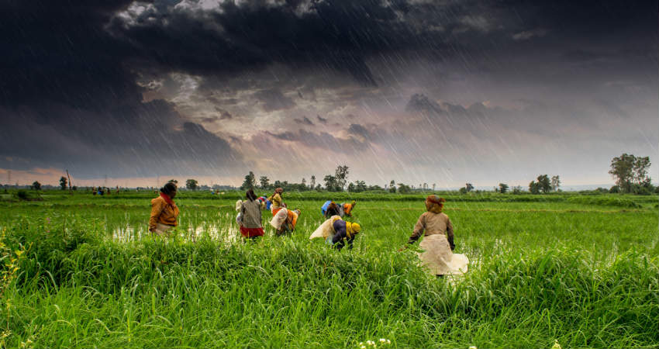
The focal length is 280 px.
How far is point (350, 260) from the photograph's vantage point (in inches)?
187

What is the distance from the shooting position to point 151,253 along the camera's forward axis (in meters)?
4.89

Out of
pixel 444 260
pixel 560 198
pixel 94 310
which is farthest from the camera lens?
pixel 560 198

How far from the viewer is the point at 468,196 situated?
47594mm

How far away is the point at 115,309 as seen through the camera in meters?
3.45

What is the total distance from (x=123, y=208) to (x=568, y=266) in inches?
1142

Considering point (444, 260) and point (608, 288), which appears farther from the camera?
point (444, 260)

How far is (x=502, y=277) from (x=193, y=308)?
14.7ft

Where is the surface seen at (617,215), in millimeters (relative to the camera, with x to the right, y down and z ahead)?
(21480, 3036, 20797)

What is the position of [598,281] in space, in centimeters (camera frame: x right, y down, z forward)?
(401, 159, 415)

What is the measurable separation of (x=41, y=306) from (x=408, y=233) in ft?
33.1

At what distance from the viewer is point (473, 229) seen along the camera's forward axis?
42.7 feet

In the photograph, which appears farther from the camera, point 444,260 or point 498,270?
point 444,260

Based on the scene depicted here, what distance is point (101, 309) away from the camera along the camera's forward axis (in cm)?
343

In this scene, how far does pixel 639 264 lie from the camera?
4285mm

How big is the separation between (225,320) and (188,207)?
23827 millimetres

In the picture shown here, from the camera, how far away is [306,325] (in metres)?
3.36

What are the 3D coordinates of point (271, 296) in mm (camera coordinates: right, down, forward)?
(-828, 1751, 3998)

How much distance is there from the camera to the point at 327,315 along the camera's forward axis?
3727 mm

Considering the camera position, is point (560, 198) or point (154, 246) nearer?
point (154, 246)

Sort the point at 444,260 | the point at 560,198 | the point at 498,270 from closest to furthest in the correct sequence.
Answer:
the point at 498,270 < the point at 444,260 < the point at 560,198

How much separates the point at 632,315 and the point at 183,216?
709 inches

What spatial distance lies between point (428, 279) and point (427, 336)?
4.05 ft
